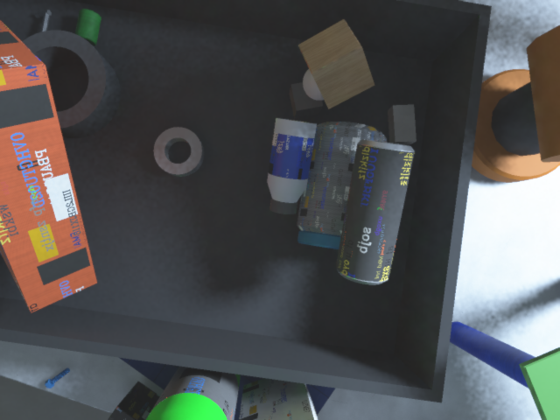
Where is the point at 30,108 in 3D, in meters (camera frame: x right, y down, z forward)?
(-0.173, -0.070, 0.286)

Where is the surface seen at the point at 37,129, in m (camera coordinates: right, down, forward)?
(-0.175, -0.058, 0.296)

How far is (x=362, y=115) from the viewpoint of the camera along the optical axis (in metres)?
0.53

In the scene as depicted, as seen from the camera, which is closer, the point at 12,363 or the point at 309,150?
the point at 309,150

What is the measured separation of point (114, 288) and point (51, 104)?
0.28 m

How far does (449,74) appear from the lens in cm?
47.4

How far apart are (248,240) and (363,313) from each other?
171mm

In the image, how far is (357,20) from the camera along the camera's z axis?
18.31 inches

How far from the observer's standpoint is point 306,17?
47.6 centimetres

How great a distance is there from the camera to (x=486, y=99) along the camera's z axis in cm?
50.3

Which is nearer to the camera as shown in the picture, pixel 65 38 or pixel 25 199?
pixel 25 199

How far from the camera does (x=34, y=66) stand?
0.896ft

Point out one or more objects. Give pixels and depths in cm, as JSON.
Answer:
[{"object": "cylinder", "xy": [88, 25], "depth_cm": 49.7}, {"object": "bottle", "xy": [290, 164], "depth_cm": 42.9}, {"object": "block", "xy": [337, 64], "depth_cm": 38.5}]

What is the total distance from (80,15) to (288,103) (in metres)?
0.27

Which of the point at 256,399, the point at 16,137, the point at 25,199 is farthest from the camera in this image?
the point at 256,399

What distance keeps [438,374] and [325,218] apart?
188mm

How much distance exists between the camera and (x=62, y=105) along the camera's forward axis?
0.51 meters

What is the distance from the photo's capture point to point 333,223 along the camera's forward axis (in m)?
0.43
